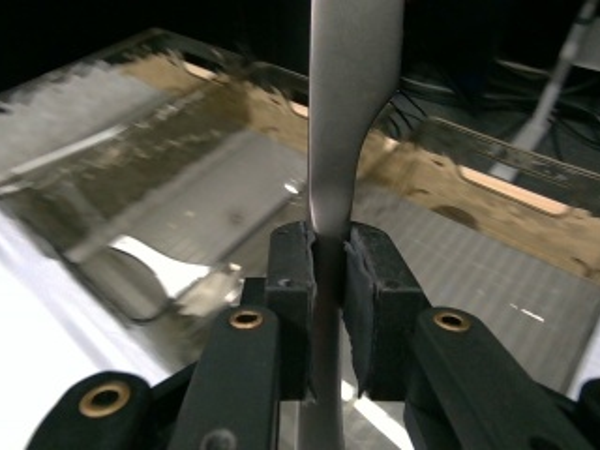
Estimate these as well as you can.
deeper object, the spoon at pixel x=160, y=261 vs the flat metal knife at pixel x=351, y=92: The spoon.
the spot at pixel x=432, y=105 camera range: 166.9 centimetres.
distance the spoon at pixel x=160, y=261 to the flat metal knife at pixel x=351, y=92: 27.2 centimetres.
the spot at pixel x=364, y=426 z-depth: 24.3 centimetres.
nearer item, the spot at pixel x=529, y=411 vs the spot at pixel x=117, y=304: The spot at pixel x=529, y=411.
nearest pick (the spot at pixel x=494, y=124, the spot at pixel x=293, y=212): The spot at pixel x=293, y=212.
